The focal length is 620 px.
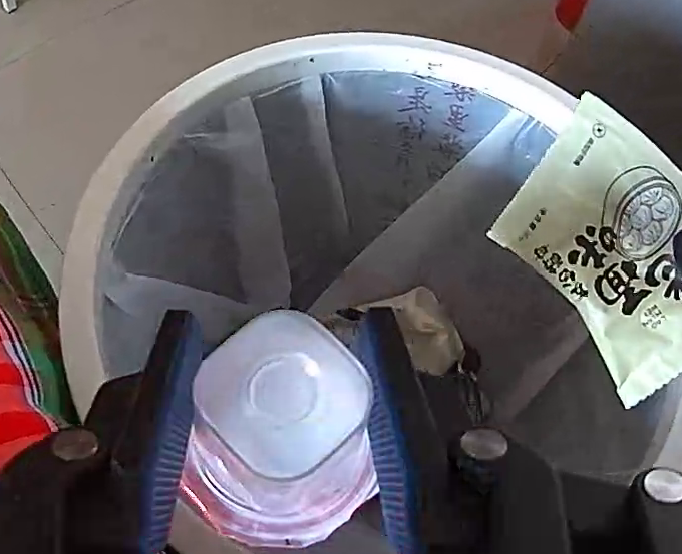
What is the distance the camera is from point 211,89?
0.778 feet

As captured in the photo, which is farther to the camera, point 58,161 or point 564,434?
point 58,161

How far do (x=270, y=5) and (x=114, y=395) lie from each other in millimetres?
1018

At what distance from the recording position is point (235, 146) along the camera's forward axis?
0.267 metres

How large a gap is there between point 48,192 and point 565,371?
2.247 ft

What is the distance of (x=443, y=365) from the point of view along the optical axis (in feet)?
1.105

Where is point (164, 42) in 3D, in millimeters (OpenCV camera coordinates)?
(-279, -370, 904)

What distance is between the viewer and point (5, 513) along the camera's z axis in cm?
6.4

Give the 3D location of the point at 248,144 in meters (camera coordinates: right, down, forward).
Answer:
(-0.042, -0.059, 0.271)

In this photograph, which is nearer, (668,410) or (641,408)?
(668,410)

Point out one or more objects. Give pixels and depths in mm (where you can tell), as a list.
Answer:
- clear plastic cup [282,406]
- pale snack packet [621,245]: 164 mm

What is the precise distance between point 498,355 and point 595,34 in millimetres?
436

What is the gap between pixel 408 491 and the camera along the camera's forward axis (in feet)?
0.262

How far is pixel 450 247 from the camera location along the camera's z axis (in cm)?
33.3

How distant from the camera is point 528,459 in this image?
81 mm

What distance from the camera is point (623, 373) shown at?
167 millimetres

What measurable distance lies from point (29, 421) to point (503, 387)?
0.267 metres

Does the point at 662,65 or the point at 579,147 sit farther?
the point at 662,65
